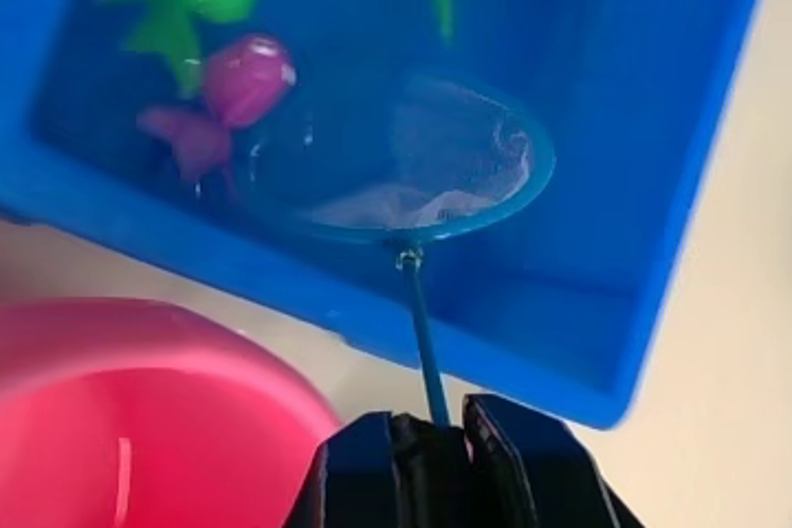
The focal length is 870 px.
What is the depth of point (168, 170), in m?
0.185
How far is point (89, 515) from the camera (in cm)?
19.0
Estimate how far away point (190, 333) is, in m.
0.131
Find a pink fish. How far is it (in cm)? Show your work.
Pixel: (247, 75)
Endpoints: (172, 149), (287, 53)
Size in pixels = sqrt((287 - 172)**2 + (149 - 53)**2) = 150 px
Physical size ~ 3.3 cm
Depth = focal length * physical size / size in pixels = 870 * 3.3 / 150 = 19.1 cm
